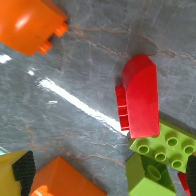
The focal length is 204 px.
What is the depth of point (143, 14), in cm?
13.3
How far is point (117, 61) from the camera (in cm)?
14.4
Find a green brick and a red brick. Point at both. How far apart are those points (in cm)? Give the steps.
Green brick: at (171, 145), depth ≈ 15.5 cm
Red brick: at (141, 98), depth ≈ 12.1 cm
Difference in the image plane ≈ 4.8 cm
Depth difference = 15.5 − 12.1 = 3.4 cm
Straight-line distance = √(difference in the image plane² + depth difference²) = √(4.8² + 3.4²) = 5.9 cm
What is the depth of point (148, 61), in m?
0.12
